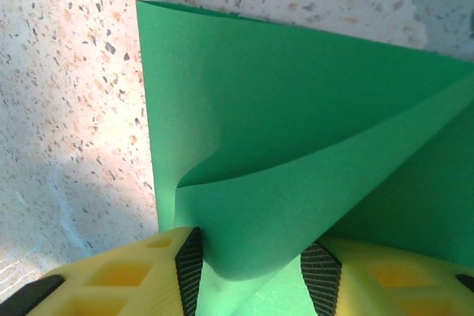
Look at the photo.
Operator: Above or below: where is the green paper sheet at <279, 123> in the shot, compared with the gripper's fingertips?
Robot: above
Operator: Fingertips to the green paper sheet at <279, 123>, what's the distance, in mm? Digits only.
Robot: 39
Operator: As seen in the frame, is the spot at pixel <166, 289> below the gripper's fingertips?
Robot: yes
